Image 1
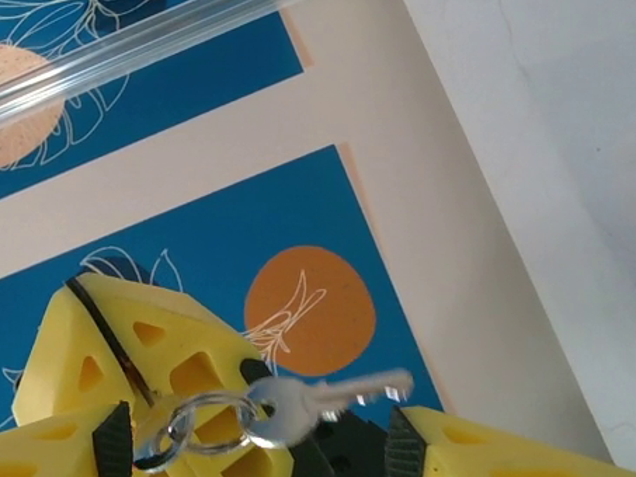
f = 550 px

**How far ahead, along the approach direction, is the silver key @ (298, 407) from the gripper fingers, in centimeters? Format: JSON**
{"answer_cm": 1.5}

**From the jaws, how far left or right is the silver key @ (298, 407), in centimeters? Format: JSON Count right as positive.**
{"right_cm": 0.8}

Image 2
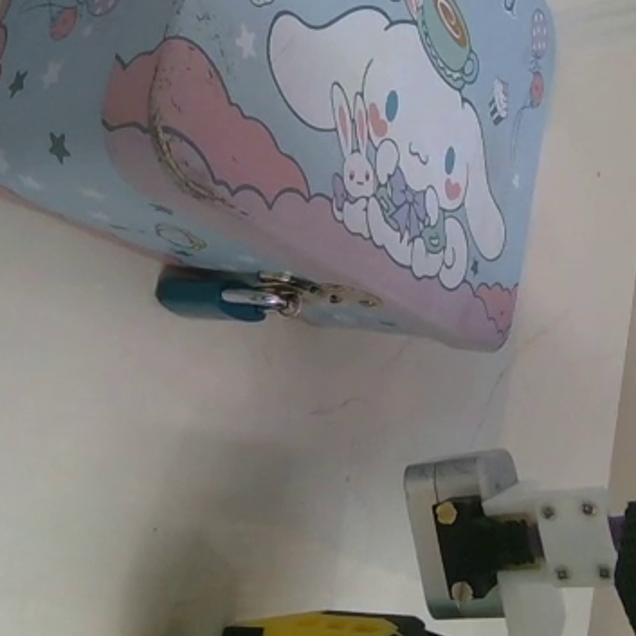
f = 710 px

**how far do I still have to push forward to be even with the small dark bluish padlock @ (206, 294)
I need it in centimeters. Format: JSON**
{"answer_cm": 11.7}

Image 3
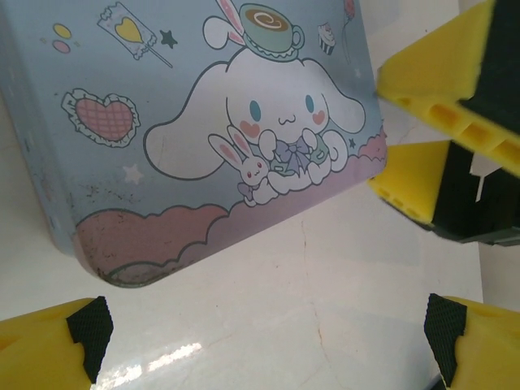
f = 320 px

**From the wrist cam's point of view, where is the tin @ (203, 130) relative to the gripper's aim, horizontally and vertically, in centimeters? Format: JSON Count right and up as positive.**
{"right_cm": -2.1, "up_cm": 4.4}

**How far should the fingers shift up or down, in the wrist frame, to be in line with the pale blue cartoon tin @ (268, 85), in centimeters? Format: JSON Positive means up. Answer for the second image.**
{"up_cm": 4.6}

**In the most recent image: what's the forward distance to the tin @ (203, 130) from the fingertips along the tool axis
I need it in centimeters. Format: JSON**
{"answer_cm": 3.9}

